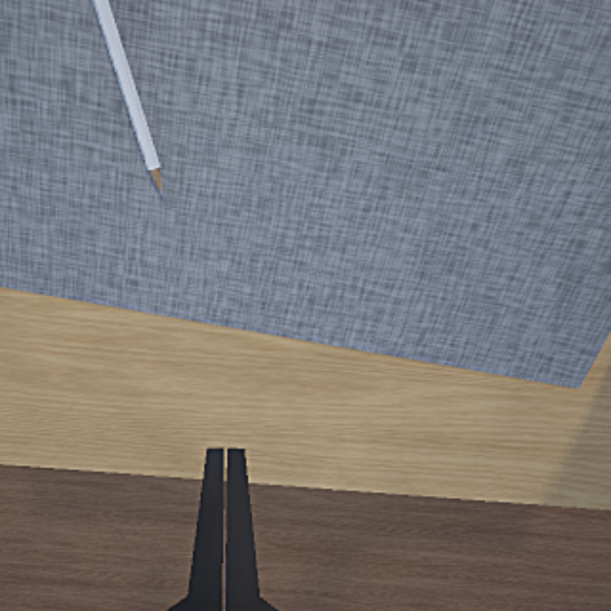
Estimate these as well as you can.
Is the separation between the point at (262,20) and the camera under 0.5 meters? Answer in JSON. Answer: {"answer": true}
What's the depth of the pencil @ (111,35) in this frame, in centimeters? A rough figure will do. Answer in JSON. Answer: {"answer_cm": 25}
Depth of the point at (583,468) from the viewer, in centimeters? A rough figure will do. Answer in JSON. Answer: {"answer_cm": 40}
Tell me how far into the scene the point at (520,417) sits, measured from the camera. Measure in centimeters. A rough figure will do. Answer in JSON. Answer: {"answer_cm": 37}
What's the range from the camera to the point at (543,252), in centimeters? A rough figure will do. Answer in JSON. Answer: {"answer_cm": 33}
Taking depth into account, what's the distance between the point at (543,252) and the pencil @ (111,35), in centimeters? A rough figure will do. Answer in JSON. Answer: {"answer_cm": 26}
